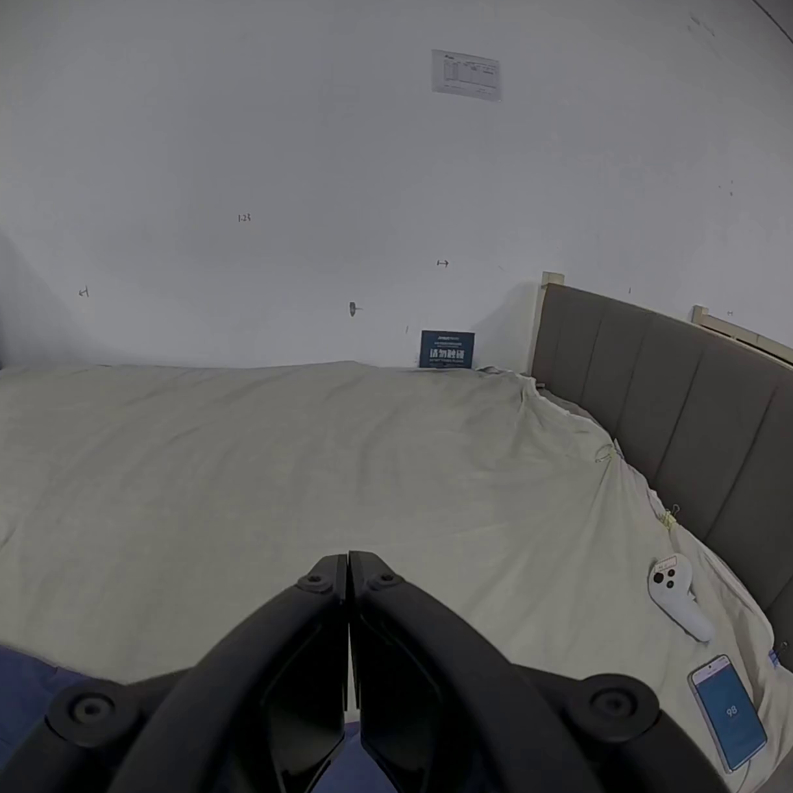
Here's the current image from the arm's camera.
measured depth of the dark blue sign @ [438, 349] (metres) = 1.17
